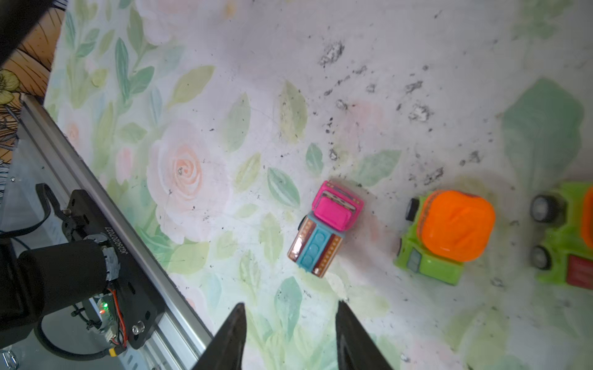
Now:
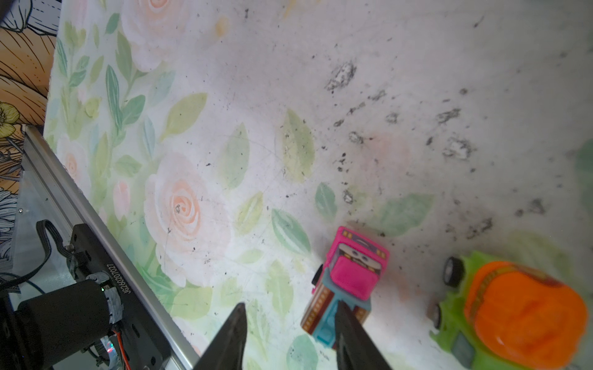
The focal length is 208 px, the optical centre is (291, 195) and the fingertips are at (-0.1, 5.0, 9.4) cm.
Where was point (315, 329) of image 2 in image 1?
[299, 257]
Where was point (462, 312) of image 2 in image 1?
[415, 232]
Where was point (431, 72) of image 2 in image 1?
[402, 52]
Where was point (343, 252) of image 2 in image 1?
[325, 195]
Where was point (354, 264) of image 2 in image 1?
[333, 203]
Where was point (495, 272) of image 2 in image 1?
[438, 193]
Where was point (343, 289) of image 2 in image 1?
[323, 221]
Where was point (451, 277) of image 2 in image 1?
[410, 212]
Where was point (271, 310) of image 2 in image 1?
[263, 258]
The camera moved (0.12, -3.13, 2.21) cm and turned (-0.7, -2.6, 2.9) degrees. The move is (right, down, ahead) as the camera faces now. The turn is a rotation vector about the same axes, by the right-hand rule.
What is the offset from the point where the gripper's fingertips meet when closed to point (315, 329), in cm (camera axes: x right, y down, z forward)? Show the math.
Same point in image 1: (299, 257)
Lens distortion: small
Without the rotation = (299, 257) rotated by (0.7, 2.6, -2.9) degrees = (311, 254)
Shift in y = 254 − 329 = -75 px
Pixels from centre = 254 − 195 = 59 px
Depth = (focal length × move down − pixels from centre × move ahead) ÷ shift = (208 × (-3.13) − 59 × 2.21) ÷ (-75) = (-651.04 − 130.39) ÷ (-75) = -781.43 ÷ (-75) = 10.4 cm
Right of the camera ≈ 1.2 cm
Down from the camera ≈ 6.3 cm
From the fingertips = (right, down, depth) − fingertips = (1.2, 6.3, 10.4) − (-0.1, 5.0, 9.4) = (1.3, 1.3, 1.0) cm
Between the fingers? maybe
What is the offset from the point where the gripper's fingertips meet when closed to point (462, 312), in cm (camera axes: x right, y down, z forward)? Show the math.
Same point in image 1: (415, 232)
Lens distortion: small
Without the rotation = (415, 232) rotated by (0.7, 2.6, -2.9) degrees = (430, 224)
Shift in y = 224 − 312 = -88 px
Pixels from centre = 224 − 195 = 29 px
Depth = (focal length × move down − pixels from centre × move ahead) ÷ shift = (208 × (-3.13) − 29 × 2.21) ÷ (-88) = (-651.04 − 64.09) ÷ (-88) = -715.13 ÷ (-88) = 8.1 cm
Right of the camera ≈ 6.7 cm
Down from the camera ≈ 4.3 cm
From the fingertips = (right, down, depth) − fingertips = (6.7, 4.3, 8.1) − (-0.1, 5.0, 9.4) = (6.8, -0.7, -1.3) cm
Between the fingers? no
